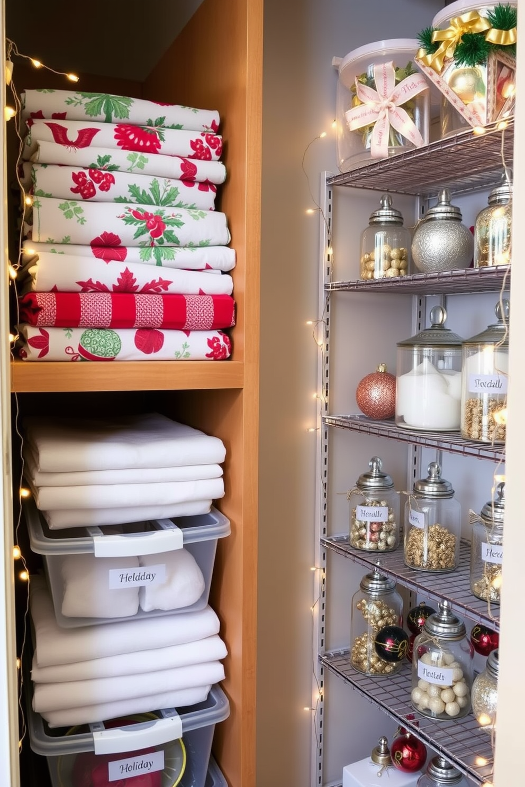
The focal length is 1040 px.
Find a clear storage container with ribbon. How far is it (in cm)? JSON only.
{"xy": [379, 103], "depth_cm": 201.4}
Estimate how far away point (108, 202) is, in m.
1.683
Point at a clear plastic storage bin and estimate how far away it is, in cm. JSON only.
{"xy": [123, 558], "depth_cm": 173.1}
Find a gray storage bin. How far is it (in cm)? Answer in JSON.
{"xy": [126, 547], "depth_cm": 165.0}
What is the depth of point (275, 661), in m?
2.261
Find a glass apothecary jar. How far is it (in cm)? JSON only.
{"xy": [486, 380], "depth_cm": 186.2}
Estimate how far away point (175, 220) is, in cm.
171.5
